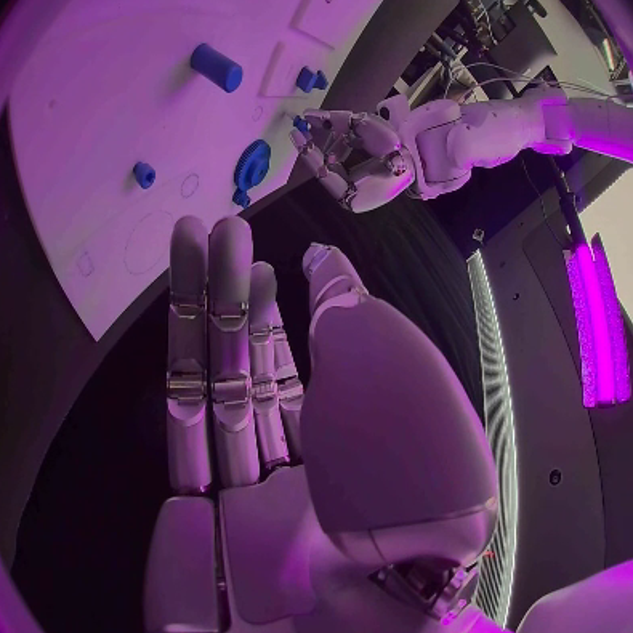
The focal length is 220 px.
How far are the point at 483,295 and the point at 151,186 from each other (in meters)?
3.47

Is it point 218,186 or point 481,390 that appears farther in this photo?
point 481,390

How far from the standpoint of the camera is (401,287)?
51.89 inches

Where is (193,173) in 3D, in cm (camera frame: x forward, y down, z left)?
(18.8, -12.0, 12.9)

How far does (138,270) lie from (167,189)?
8.2cm

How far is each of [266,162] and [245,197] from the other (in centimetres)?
5.1

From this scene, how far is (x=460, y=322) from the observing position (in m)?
1.83

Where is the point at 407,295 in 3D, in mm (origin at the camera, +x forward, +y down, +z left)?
(1330, -115, -594)

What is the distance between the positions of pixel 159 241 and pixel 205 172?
0.08 meters

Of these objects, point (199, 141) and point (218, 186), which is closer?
point (199, 141)

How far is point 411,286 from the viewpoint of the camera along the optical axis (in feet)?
4.62

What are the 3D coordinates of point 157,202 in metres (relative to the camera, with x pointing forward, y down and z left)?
(0.167, -0.090, 0.153)

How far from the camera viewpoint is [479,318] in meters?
2.29

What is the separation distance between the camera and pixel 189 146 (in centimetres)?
15.9

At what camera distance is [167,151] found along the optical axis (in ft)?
0.46

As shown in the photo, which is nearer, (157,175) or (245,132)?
(157,175)

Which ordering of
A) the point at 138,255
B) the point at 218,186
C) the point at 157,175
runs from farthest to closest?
the point at 218,186 > the point at 138,255 > the point at 157,175

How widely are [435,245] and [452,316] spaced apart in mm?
736

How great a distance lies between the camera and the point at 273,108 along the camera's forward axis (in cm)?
22.4

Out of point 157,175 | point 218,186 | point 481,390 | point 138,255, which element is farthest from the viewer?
point 481,390

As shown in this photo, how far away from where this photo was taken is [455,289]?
81.85 inches

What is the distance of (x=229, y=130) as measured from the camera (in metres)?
0.19

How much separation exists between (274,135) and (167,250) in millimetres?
196
